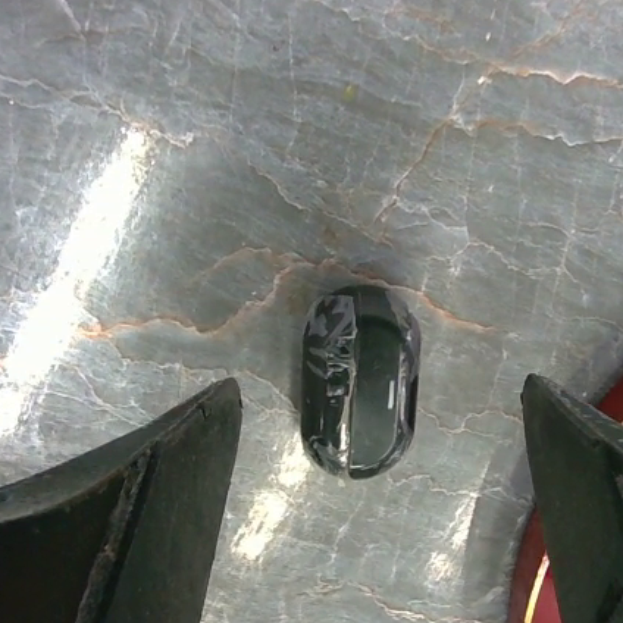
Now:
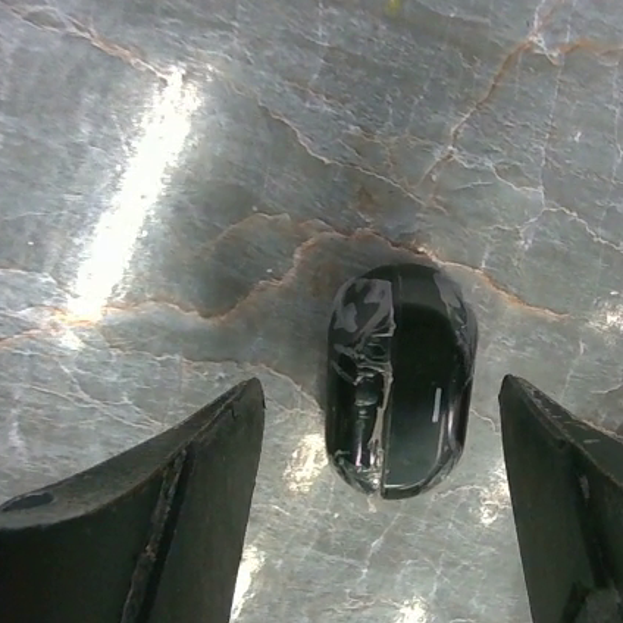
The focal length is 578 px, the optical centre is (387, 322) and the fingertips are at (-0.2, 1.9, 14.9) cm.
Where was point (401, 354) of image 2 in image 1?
[362, 353]
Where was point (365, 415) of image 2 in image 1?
[334, 403]
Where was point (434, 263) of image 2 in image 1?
[385, 286]
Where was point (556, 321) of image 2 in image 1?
[482, 332]
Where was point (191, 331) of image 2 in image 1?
[189, 343]
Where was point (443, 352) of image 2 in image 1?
[395, 352]
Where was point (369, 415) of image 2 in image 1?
[338, 403]
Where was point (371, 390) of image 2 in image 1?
[339, 382]
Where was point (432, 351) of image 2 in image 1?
[386, 351]
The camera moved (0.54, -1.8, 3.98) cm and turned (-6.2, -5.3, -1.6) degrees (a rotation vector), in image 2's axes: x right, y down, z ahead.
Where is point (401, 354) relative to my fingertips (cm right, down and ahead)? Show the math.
In image 1: (362, 353)
Lens distortion: small
Corrected for the turn = (362, 353) rotated by (6.2, 5.3, 1.6) degrees = (416, 290)
Parallax in y = 290 − 354 = -64 px
Pixels from centre = 290 − 322 = -32 px
Depth = (focal length × move down − pixels from centre × move ahead) ÷ parallax = (578 × (-1.8) − (-32) × 3.98) ÷ (-64) = (-1040.4 − (-127.36)) ÷ (-64) = -913.04 ÷ (-64) = 14.3 cm
Right of the camera = (x − centre x) × depth ÷ focal length = (401 − 387) × 14.3 ÷ 578 = 0.3 cm
Down from the camera = (y − centre y) × depth ÷ focal length = (354 − 322) × 14.3 ÷ 578 = 0.8 cm
From the fingertips = (right, down, depth) − fingertips = (0.3, 0.8, 14.3) − (-0.2, 1.9, 14.9) = (0.5, -1.1, -0.6) cm
If I closed now, would that point be between the fingertips? maybe
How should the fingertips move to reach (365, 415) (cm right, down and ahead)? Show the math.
In image 1: (334, 403)
Lens distortion: small
Corrected for the turn = (334, 403) rotated by (6.2, 5.3, 1.6) degrees = (387, 339)
Parallax in y = 339 − 415 = -76 px
Pixels from centre = 339 − 322 = 17 px
Depth = (focal length × move down − pixels from centre × move ahead) ÷ parallax = (578 × (-1.8) − 17 × 3.98) ÷ (-76) = (-1040.4 − 67.66) ÷ (-76) = -1108.06 ÷ (-76) = 14.6 cm
Right of the camera = (x − centre x) × depth ÷ focal length = (365 − 387) × 14.6 ÷ 578 = -0.6 cm
Down from the camera = (y − centre y) × depth ÷ focal length = (415 − 322) × 14.6 ÷ 578 = 2.3 cm
From the fingertips = (right, down, depth) − fingertips = (-0.6, 2.3, 14.6) − (-0.2, 1.9, 14.9) = (-0.4, 0.4, -0.3) cm
If I closed now, would that point be between the fingertips? yes
